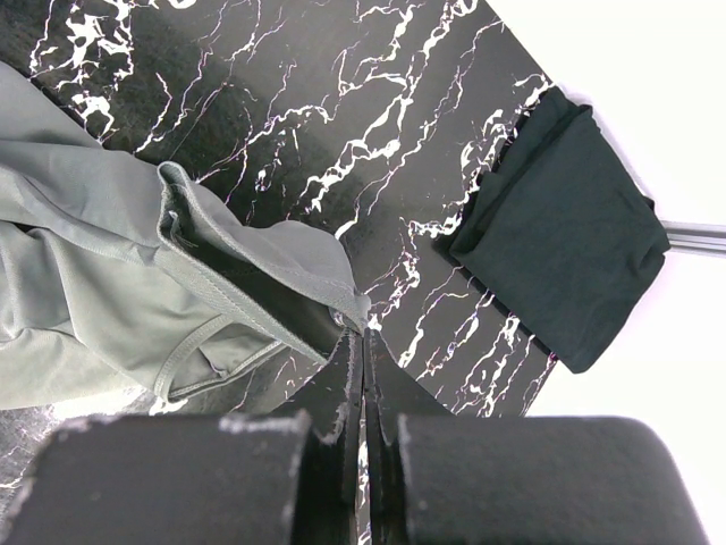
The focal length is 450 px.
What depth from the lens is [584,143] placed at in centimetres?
48.5

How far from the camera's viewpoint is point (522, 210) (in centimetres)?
47.8

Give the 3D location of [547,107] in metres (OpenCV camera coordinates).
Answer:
(0.201, -0.190, 0.493)

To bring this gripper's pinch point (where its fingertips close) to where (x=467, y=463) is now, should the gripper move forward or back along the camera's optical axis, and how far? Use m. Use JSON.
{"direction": "back", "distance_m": 0.115}

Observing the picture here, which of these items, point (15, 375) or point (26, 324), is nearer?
point (26, 324)

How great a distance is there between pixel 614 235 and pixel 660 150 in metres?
0.11

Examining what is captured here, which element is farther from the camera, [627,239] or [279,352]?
[627,239]

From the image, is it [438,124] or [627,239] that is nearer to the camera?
[438,124]

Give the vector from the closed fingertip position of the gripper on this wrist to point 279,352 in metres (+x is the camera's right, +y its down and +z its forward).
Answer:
(-0.085, 0.054, 0.287)

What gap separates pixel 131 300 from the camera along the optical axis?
1.139 ft

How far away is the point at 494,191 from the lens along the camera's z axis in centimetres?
48.1

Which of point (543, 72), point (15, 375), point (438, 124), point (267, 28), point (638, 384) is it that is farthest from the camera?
point (638, 384)

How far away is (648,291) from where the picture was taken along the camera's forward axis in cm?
60.0

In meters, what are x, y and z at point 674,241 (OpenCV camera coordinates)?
(0.417, -0.049, 0.597)

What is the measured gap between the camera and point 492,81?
18.68 inches

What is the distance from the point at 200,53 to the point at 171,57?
0.02 meters

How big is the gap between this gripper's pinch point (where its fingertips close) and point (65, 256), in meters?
0.27

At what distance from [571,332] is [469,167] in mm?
238

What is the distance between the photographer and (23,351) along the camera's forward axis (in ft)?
1.09

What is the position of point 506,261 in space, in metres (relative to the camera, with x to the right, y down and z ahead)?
(0.147, -0.017, 0.469)

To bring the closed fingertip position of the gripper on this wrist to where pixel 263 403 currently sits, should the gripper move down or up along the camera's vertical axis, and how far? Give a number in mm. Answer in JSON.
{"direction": "down", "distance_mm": 106}

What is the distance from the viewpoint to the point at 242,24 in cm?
37.3

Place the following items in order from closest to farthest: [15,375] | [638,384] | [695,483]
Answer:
[695,483] → [15,375] → [638,384]

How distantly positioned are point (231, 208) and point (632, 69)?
40.2 centimetres

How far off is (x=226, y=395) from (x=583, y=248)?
1.439ft

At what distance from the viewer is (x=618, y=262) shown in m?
0.55

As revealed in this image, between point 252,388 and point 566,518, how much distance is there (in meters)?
0.43
